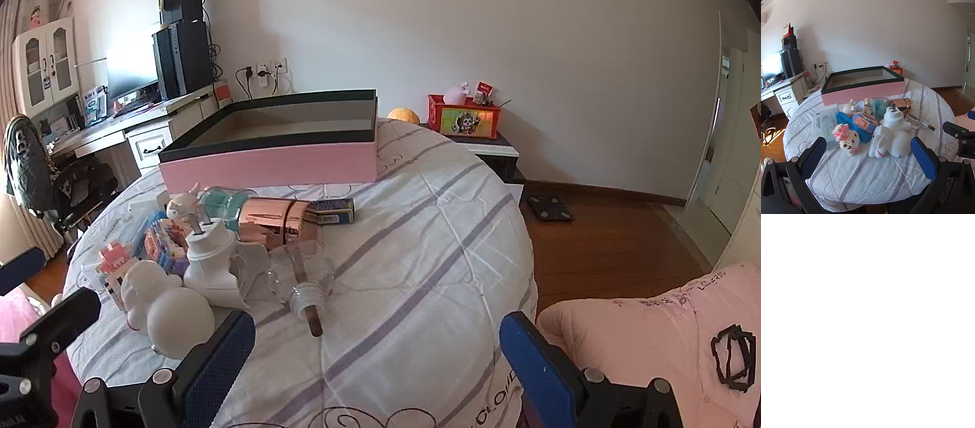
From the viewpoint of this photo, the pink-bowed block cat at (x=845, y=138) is 159 millimeters away.
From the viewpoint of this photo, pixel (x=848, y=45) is 1258 millimeters away.
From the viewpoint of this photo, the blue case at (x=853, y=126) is 205 millimeters away.
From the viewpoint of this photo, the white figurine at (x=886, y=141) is 141 millimeters away.
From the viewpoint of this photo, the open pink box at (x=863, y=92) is 321 millimeters away.
